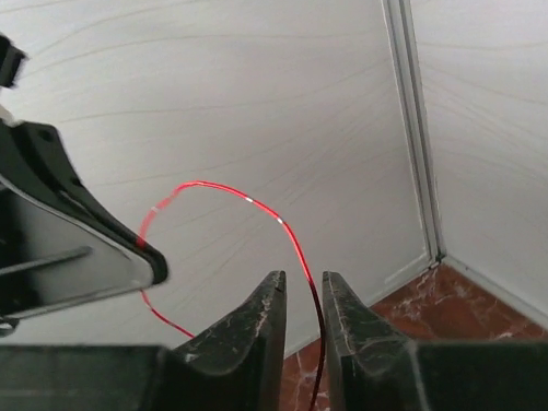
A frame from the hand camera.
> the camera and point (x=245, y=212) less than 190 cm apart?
Yep
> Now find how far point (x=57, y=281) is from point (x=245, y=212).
Approximately 54.1 cm
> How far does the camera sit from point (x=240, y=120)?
Approximately 69.3 cm
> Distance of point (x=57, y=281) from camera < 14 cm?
Nope
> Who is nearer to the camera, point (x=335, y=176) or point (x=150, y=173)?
Point (x=150, y=173)
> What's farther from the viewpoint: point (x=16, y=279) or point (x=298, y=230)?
Point (x=298, y=230)
